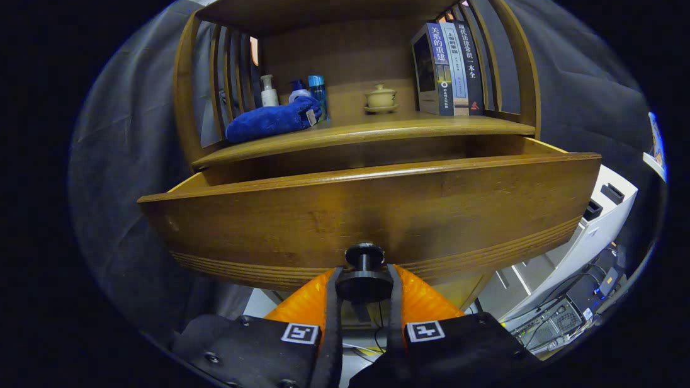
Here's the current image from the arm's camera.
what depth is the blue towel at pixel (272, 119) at 33 centimetres
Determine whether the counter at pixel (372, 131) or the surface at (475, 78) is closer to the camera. The counter at pixel (372, 131)
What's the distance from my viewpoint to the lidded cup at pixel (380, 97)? 45 centimetres
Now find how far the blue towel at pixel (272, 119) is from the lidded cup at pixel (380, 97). 27 centimetres
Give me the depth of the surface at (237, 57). 33 centimetres
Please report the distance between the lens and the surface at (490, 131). 21 centimetres
